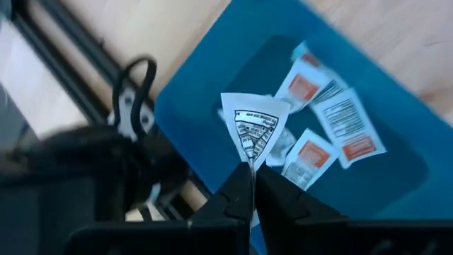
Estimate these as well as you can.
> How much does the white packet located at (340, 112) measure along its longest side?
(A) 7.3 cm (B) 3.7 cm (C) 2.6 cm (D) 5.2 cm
(D)
